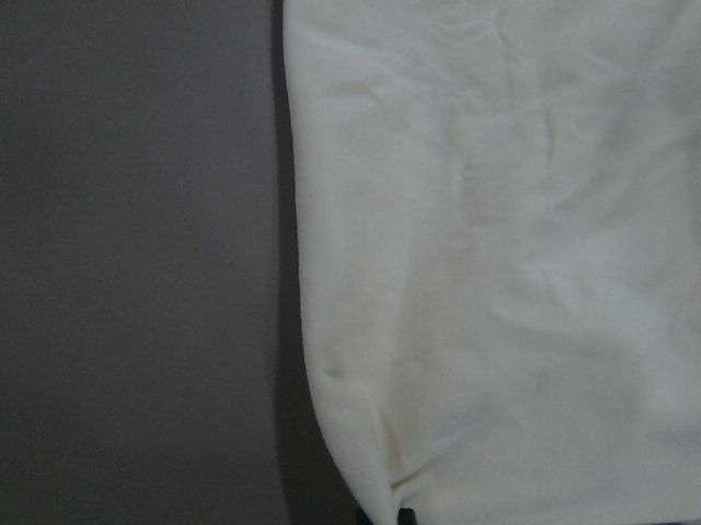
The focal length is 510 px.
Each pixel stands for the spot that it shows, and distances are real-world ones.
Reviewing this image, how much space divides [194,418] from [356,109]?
117 millimetres

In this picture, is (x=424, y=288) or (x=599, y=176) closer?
(x=424, y=288)

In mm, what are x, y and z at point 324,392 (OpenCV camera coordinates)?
(-8, 39, 155)

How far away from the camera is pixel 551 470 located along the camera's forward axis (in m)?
0.170

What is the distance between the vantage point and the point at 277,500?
160 millimetres

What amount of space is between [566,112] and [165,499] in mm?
197

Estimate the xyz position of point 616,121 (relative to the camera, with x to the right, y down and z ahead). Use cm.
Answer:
(10.7, -5.8, 20.6)

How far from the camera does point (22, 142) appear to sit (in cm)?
15.9

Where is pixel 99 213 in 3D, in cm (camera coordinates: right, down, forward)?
(-8.0, -1.6, 16.1)

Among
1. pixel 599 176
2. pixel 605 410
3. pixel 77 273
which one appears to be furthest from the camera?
pixel 599 176

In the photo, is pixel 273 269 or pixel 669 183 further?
pixel 669 183

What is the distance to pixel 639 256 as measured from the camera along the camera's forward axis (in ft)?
0.647

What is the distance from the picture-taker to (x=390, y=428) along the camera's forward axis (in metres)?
0.156

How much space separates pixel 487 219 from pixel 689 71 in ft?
0.418

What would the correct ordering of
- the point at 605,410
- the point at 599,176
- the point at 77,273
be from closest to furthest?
the point at 77,273
the point at 605,410
the point at 599,176

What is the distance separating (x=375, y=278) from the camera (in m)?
0.172

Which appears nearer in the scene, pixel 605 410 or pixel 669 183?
pixel 605 410

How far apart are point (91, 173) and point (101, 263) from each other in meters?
0.029

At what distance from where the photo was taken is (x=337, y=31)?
186 mm

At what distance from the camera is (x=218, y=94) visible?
176 millimetres

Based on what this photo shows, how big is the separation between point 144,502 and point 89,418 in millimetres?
30

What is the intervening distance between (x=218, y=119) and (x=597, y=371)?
158 millimetres

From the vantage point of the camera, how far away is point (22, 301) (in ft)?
0.499
